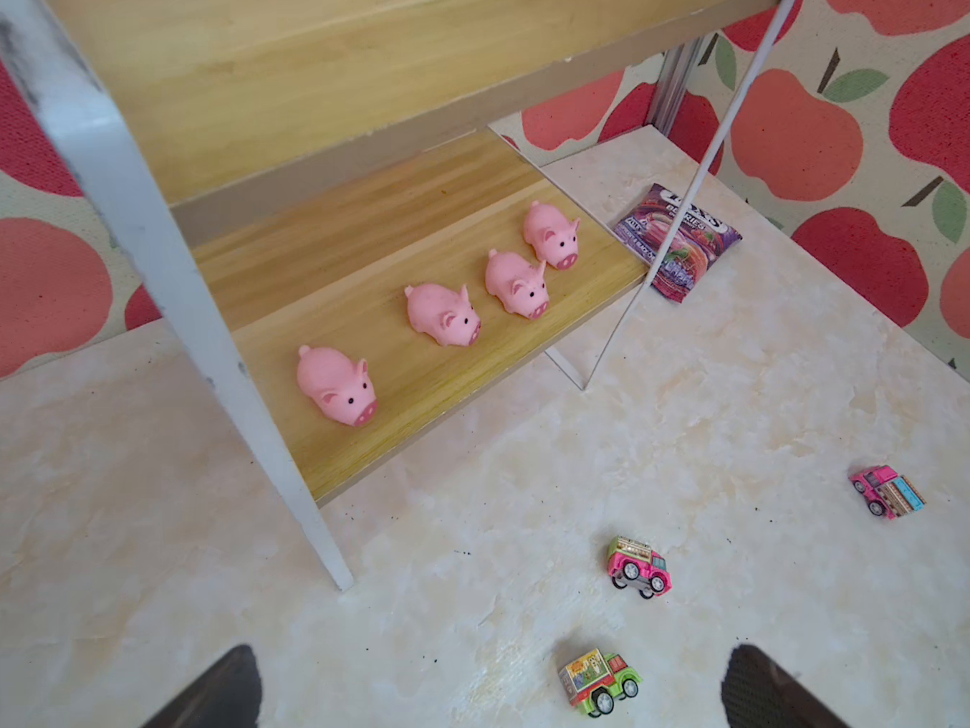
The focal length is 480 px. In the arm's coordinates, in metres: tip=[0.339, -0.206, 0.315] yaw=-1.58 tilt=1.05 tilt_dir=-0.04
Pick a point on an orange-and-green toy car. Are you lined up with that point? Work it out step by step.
Orange-and-green toy car: at (599, 680)
Where the gripper would land, going straight down: (461, 713)
Error right in the image: about 0.097 m
Error up in the image: about 0.018 m
Image right, in the arm's axes = (cos(yaw), sin(yaw)) = (cos(-1.58), sin(-1.58)) = (-0.009, -1.000)
Image up, in the arm's axes = (-sin(yaw), cos(yaw)) = (1.000, -0.009)
Move = error right * image right + error up * image up = 0.097 * (-0.009, -1.000) + 0.018 * (1.000, -0.009) = (0.017, -0.097) m
Target = tip + move = (0.339, -0.206) + (0.017, -0.097) = (0.356, -0.303) m
Length of the move = sqrt(0.017^2 + (-0.097)^2) = 0.098 m
Lined up (within 0.02 m)? 0.098 >= 0.02, so no
